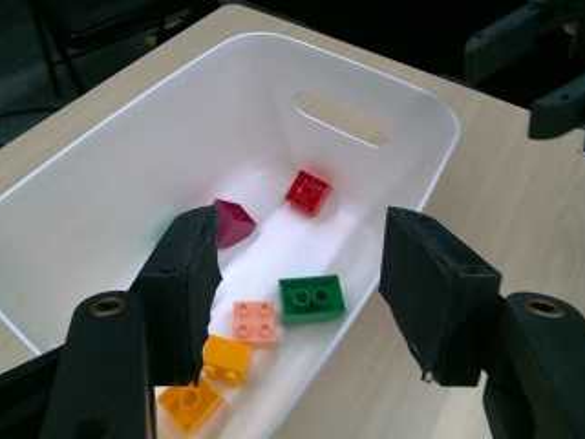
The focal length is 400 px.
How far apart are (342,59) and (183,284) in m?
0.26

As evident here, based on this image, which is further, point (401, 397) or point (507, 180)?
point (507, 180)

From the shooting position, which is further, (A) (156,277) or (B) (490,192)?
(B) (490,192)

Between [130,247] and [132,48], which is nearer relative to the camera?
[130,247]

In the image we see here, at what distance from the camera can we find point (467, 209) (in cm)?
40.5

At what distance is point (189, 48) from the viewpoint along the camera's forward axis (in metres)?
0.55

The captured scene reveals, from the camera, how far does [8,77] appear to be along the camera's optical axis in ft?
4.86

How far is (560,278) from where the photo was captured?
0.36 meters

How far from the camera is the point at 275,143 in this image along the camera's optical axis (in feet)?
1.24

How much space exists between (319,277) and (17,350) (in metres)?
0.24

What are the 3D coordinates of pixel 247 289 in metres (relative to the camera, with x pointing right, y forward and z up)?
(-0.038, 0.332, -0.059)

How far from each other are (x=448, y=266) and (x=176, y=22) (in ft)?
5.85

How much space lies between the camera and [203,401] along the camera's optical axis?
0.26 m

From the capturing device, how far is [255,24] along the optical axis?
590 mm

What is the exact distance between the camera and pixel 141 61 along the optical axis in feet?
1.72

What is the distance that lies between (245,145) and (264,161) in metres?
0.03

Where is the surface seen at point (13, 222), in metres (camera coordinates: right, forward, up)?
(-0.152, 0.206, -0.001)

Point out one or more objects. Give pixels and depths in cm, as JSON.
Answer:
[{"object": "green brick", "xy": [313, 299], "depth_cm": 30.5}, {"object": "red brick", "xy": [308, 192], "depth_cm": 37.0}, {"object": "pink brick", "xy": [256, 322], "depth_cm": 29.4}, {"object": "magenta brick", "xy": [234, 222], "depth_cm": 33.2}]
